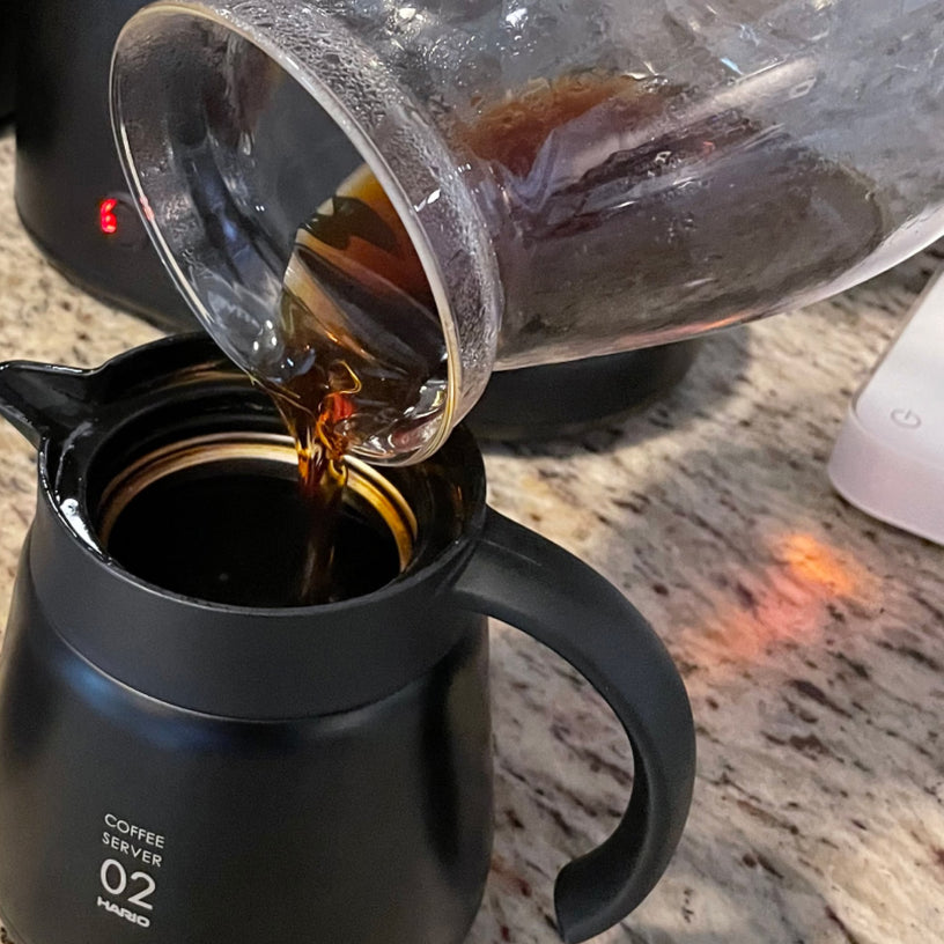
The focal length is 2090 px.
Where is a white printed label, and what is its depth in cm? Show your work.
Pixel: (124, 876)
Endpoints: (127, 819), (131, 924)
Apparent span = √((131 - 127)² + (924 - 819)²) = 105 px
Physical span ≈ 2.6 cm
Distance = focal length · physical span / apparent span = 2090 · 2.6 / 105 = 51.8 cm
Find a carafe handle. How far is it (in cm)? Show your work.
Pixel: (624, 684)
Endpoints: (538, 535), (651, 886)
Apparent span = √((651 - 538)² + (886 - 535)²) = 369 px
Physical span ≈ 8.8 cm
Distance = focal length · physical span / apparent span = 2090 · 8.8 / 369 = 49.8 cm
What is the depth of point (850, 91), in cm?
51.0
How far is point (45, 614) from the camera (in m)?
0.51
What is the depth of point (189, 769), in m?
0.50
